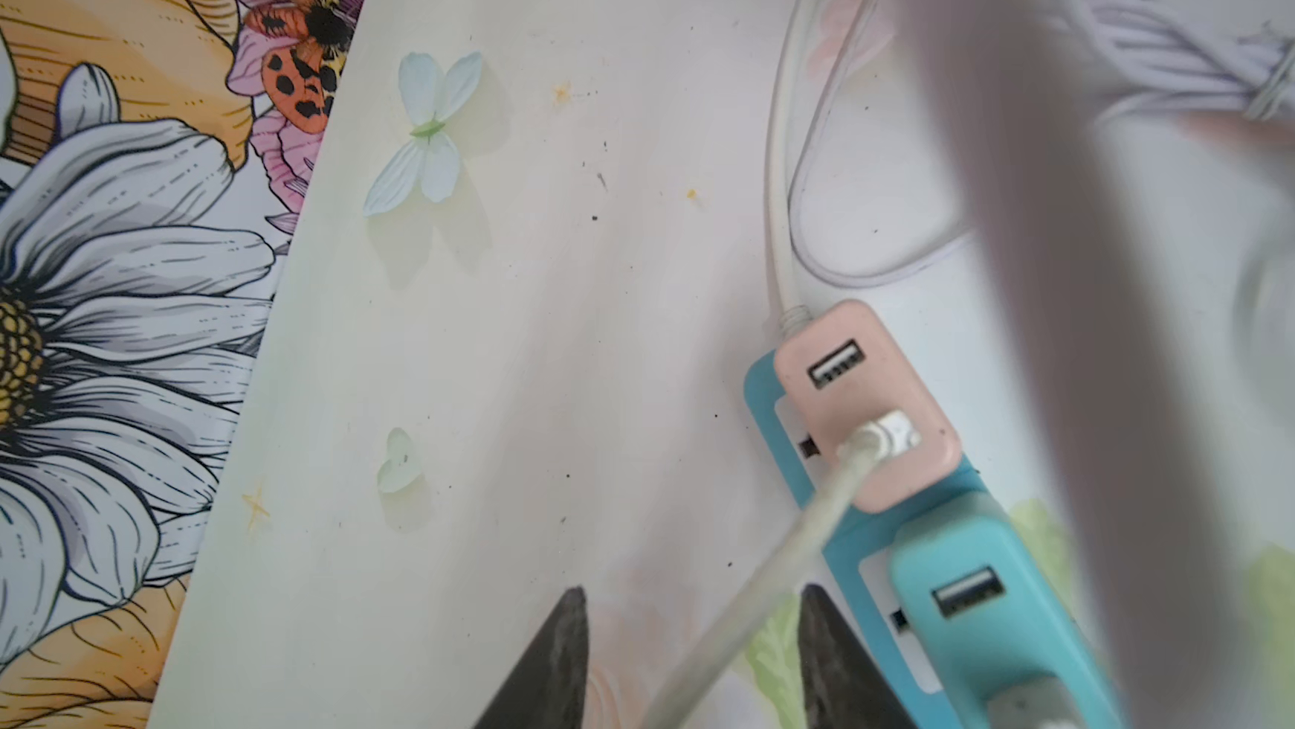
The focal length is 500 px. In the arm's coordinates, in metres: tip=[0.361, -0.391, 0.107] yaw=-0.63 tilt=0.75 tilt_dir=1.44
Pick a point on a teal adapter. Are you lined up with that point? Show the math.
Teal adapter: at (964, 615)
Where the gripper would land, going straight down: (809, 528)
Gap right in the image ≈ 0.046 m
Gap up in the image ≈ 0.000 m
Image right, in the arm's axes = (cos(yaw), sin(yaw)) = (cos(-0.63), sin(-0.63)) = (0.808, -0.589)
Image up, in the arm's axes = (-sin(yaw), cos(yaw)) = (0.589, 0.808)
Move = gap right × image right + gap up × image up = 0.046 × (0.808, -0.589) + 0.000 × (0.589, 0.808) = (0.037, -0.027) m
Target = tip + move = (0.361, -0.391) + (0.037, -0.027) = (0.398, -0.418) m
Distance to move = √(0.037² + (-0.027)²) = 0.046 m
Lined up (within 0.02 m)? 0.046 ≥ 0.02, so no
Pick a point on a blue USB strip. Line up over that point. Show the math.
Blue USB strip: at (856, 561)
Where the gripper would land, going straight down: (809, 528)
Gap right in the image ≈ 0.020 m
Gap up in the image ≈ -0.003 m
Image right, in the arm's axes = (cos(yaw), sin(yaw)) = (cos(-0.63), sin(-0.63)) = (0.808, -0.589)
Image up, in the arm's axes = (-sin(yaw), cos(yaw)) = (0.589, 0.808)
Move = gap right × image right + gap up × image up = 0.020 × (0.808, -0.589) + (-0.003) × (0.589, 0.808) = (0.014, -0.014) m
Target = tip + move = (0.361, -0.391) + (0.014, -0.014) = (0.375, -0.405) m
Distance to move = √(0.014² + (-0.014)²) = 0.01980 m
Lined up already (within 0.02 m)? 0.01980 < 0.02, so yes
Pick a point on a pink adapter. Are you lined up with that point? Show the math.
Pink adapter: at (867, 406)
Where the gripper would land, going straight down: (809, 528)
Gap right in the image ≈ 0.030 m
Gap up in the image ≈ 0.037 m
Image right, in the arm's axes = (cos(yaw), sin(yaw)) = (cos(-0.63), sin(-0.63)) = (0.808, -0.589)
Image up, in the arm's axes = (-sin(yaw), cos(yaw)) = (0.589, 0.808)
Move = gap right × image right + gap up × image up = 0.030 × (0.808, -0.589) + 0.037 × (0.589, 0.808) = (0.046, 0.012) m
Target = tip + move = (0.361, -0.391) + (0.046, 0.012) = (0.407, -0.379) m
Distance to move = √(0.046² + 0.012²) = 0.048 m
Lined up (within 0.02 m)? 0.048 ≥ 0.02, so no
